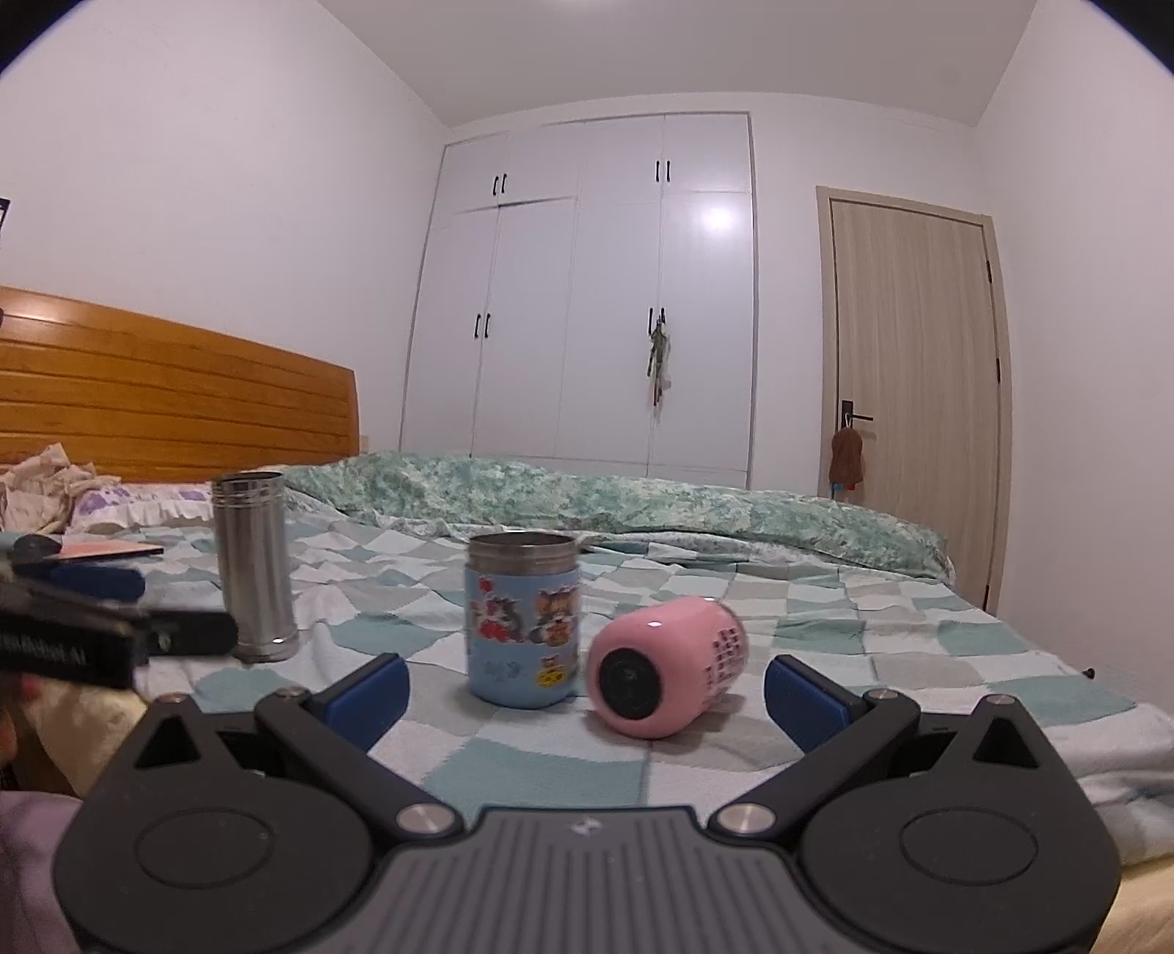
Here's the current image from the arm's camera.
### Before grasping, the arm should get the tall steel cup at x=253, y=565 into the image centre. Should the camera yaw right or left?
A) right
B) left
B

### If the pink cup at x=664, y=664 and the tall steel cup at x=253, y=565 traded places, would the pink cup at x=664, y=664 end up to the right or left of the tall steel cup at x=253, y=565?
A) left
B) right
A

